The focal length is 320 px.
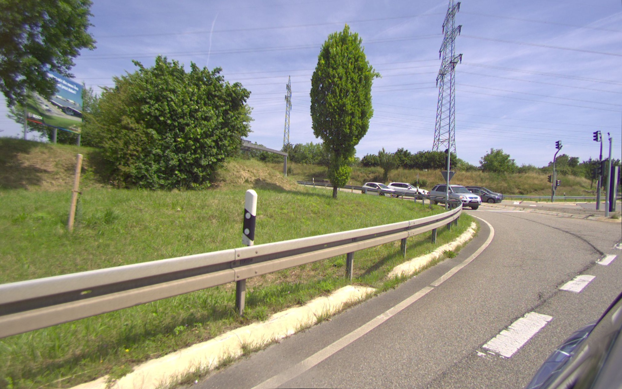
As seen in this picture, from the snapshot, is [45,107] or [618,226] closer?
[618,226]

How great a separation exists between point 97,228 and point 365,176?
6103cm

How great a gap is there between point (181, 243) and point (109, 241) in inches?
50.9

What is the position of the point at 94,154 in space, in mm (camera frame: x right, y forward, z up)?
(-9041, 13684, 1498)

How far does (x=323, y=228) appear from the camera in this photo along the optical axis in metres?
9.69

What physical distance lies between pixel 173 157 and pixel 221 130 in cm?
250

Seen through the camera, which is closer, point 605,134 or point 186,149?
point 186,149

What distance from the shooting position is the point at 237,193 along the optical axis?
13.0 m

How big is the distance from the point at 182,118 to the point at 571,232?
15.2m

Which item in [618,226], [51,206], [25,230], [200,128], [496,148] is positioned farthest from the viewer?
[496,148]

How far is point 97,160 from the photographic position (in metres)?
13.4

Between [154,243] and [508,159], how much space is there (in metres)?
66.6

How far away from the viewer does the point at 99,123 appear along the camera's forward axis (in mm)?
12050

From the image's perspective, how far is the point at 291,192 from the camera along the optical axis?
15.5 meters

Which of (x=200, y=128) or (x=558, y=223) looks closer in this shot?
(x=200, y=128)

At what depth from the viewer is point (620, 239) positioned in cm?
1029

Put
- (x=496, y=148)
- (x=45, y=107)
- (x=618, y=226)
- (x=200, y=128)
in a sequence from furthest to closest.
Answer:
(x=496, y=148)
(x=45, y=107)
(x=618, y=226)
(x=200, y=128)

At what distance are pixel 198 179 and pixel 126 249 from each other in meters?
7.87

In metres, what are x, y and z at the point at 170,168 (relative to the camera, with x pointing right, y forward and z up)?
(-5.45, 12.84, 0.85)

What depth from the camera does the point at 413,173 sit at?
204ft

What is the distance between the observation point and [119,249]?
5.91 m

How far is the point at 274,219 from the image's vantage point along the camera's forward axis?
9994mm

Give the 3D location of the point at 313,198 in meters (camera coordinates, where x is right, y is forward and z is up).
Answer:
(0.27, 13.89, -0.34)
